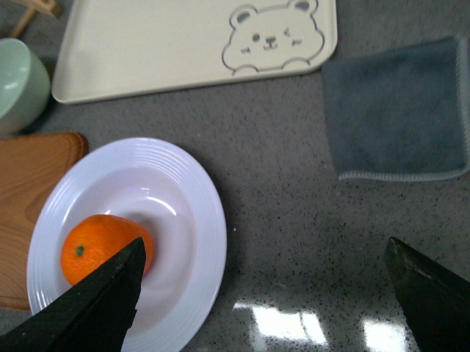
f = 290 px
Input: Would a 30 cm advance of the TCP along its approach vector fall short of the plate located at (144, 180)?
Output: No
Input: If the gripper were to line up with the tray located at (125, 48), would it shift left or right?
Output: Left, that's it.
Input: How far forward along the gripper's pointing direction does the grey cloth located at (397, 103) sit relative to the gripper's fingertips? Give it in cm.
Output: Close to 18.2 cm.
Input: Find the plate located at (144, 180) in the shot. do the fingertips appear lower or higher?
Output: The fingertips are lower in the shot.
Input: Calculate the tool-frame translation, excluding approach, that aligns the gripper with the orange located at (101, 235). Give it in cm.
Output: Move 11.8 cm to the left and 8.9 cm down.
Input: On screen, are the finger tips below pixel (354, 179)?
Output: Yes.
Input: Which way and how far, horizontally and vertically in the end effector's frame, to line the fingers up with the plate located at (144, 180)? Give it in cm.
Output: The in-plane displacement from the gripper axis to the plate located at (144, 180) amounts to 10.3 cm to the left and 8.3 cm down.
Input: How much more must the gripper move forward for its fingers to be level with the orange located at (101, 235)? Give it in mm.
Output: Something like 107 mm.
